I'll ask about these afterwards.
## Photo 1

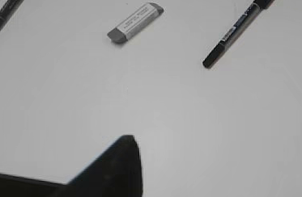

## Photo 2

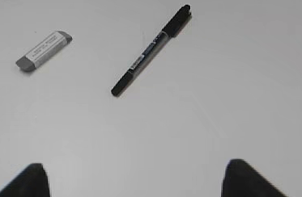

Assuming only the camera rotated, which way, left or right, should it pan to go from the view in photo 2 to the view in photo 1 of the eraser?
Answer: Left.
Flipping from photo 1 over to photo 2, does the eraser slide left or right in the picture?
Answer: Left.
